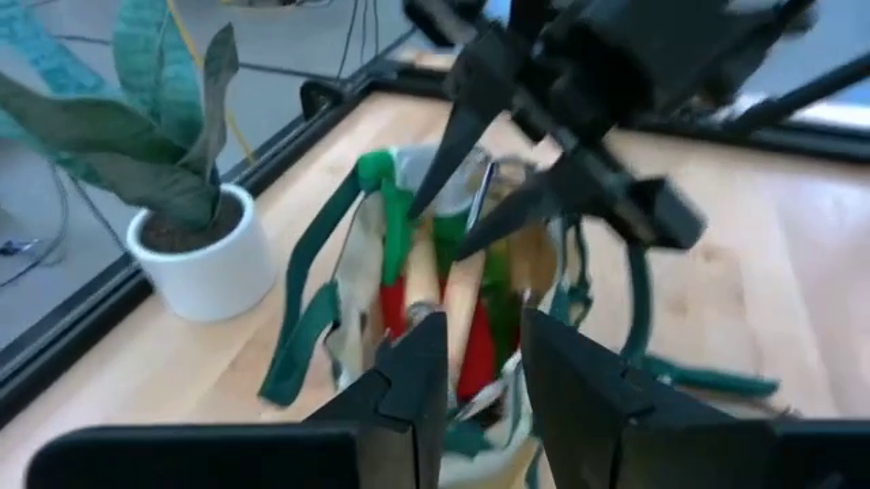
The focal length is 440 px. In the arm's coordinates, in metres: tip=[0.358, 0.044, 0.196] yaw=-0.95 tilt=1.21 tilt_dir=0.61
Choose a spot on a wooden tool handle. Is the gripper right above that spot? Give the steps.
Wooden tool handle: at (422, 266)
Where the gripper would land: below the image
Error right in the image ≈ -0.018 m
Error up in the image ≈ 0.092 m
Image right, in the arm's axes = (cos(yaw), sin(yaw)) = (cos(-0.95), sin(-0.95)) = (0.582, -0.813)
Image up, in the arm's axes = (-sin(yaw), cos(yaw)) = (0.813, 0.582)
Move = error right × image right + error up × image up = -0.018 × (0.582, -0.813) + 0.092 × (0.813, 0.582) = (0.064, 0.068) m
New position = tip + move = (0.358, 0.044) + (0.064, 0.068) = (0.422, 0.112) m
Distance to move = √(0.064² + 0.068²) = 0.093 m
Lined up (within 0.02 m)? 0.093 ≥ 0.02, so no
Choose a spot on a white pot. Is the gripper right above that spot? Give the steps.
White pot: at (212, 280)
Where the gripper would land: below the image
Error right in the image ≈ -0.180 m
Error up in the image ≈ 0.167 m
Image right, in the arm's axes = (cos(yaw), sin(yaw)) = (cos(-0.95), sin(-0.95)) = (0.582, -0.813)
Image up, in the arm's axes = (-sin(yaw), cos(yaw)) = (0.813, 0.582)
Move = error right × image right + error up × image up = -0.180 × (0.582, -0.813) + 0.167 × (0.813, 0.582) = (0.031, 0.244) m
New position = tip + move = (0.358, 0.044) + (0.031, 0.244) = (0.389, 0.288) m
Distance to move = √(0.031² + 0.244²) = 0.246 m
Lined up (within 0.02 m)? 0.246 ≥ 0.02, so no
